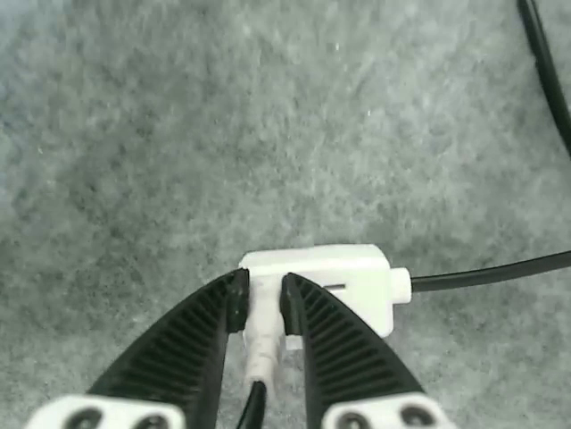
Prompt: Estimate how far from the lens the surface at [255, 112] is. In inches, please. Leave out the unit.
Response: 4.8

Prompt: Looking at this photo, is the surface at [408, 328] or the surface at [373, 42] farther from where the picture was taken?
Response: surface at [408, 328]

Prompt: Tell me how far it is between the surface at [550, 95] and the surface at [255, 112]. In inches, please. Leave out the unit.
Response: 3.5

Prompt: How far off is the surface at [323, 48] from whoever took this picture? In inches, please. Leave out the unit.
Response: 4.7

Prompt: The surface at [373, 42] from the surface at [408, 328], distance? In inches, please. Leave out the unit.
Response: 3.7

Prompt: What's the z-distance of the surface at [358, 85] from the camera? In inches, please. Leave out the unit.
Response: 4.8

Prompt: Compute the depth of the surface at [550, 95] in camera coordinates. In inches, please. Leave out the unit.
Response: 4.8

